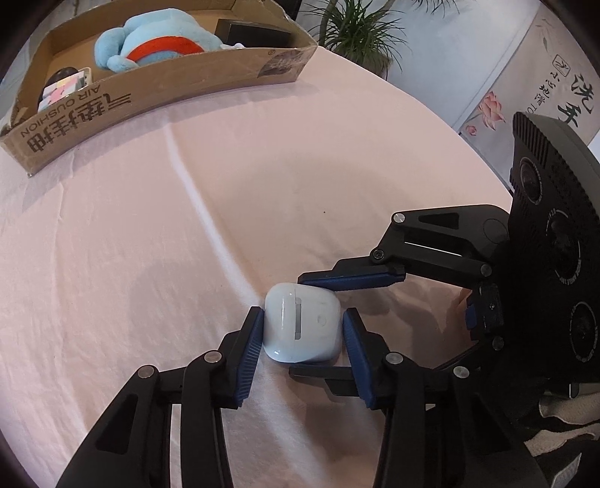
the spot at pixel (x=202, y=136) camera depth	18.9 centimetres
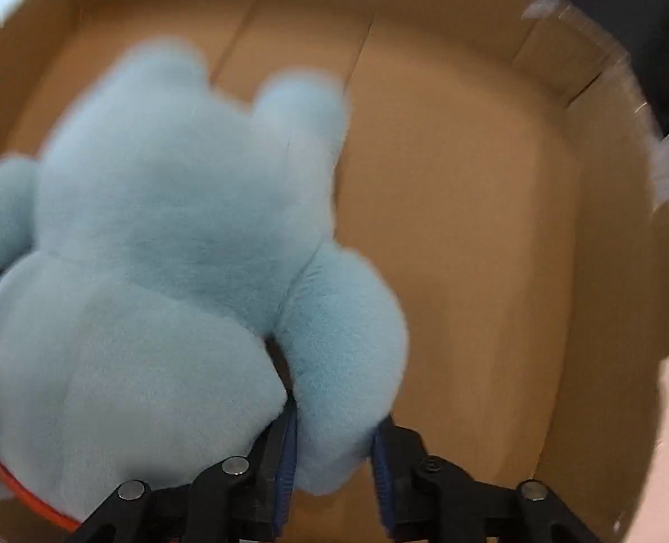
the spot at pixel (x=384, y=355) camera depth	9.9 centimetres
